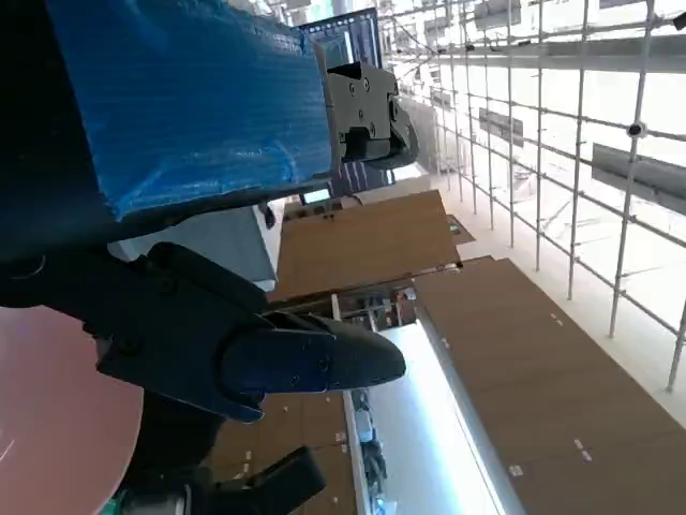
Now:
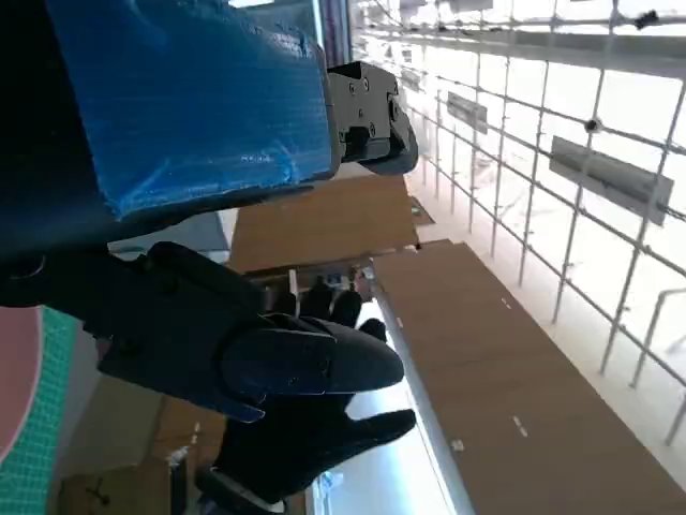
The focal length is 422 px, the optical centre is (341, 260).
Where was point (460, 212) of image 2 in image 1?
[500, 228]
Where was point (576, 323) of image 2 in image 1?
[636, 337]
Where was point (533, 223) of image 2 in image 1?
[578, 234]
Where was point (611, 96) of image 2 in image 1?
[654, 98]
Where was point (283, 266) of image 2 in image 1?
[326, 291]
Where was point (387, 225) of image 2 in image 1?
[427, 245]
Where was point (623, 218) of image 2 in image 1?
[679, 223]
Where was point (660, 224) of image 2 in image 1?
out of view
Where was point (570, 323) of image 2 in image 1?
[629, 337]
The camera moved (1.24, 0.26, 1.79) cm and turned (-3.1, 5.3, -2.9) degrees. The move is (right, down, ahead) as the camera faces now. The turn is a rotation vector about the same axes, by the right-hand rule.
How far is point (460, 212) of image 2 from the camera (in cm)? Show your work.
Same point in image 1: (500, 228)
Lens distortion: small
Without the rotation = (500, 228) rotated by (3.1, -5.3, 2.9) degrees = (459, 213)
Shift in x = 459 - 460 = -1 px, too small to triangulate
Depth ≈ 449.5 cm
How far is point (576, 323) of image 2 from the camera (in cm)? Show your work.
Same point in image 1: (636, 337)
Lens distortion: small
Without the rotation = (636, 337) rotated by (3.1, -5.3, 2.9) degrees = (576, 323)
Shift in x = 576 - 576 = 0 px, too small to triangulate
Depth ≈ 304.7 cm
